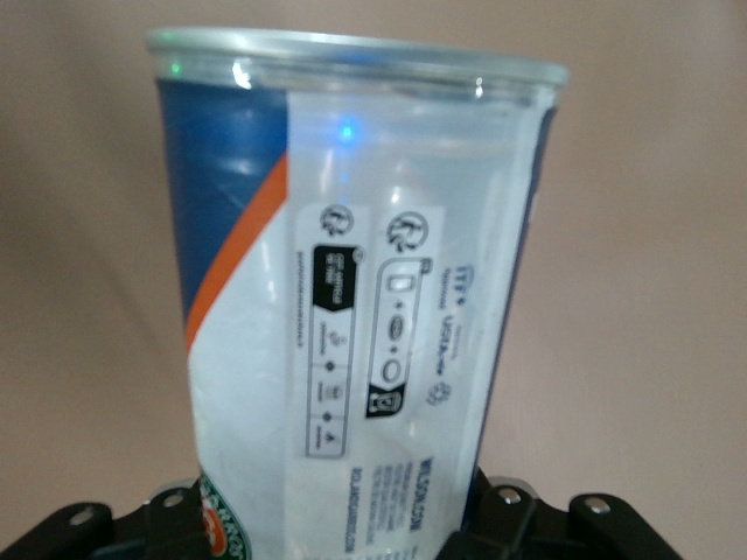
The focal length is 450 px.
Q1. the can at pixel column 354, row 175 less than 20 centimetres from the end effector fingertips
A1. Yes.

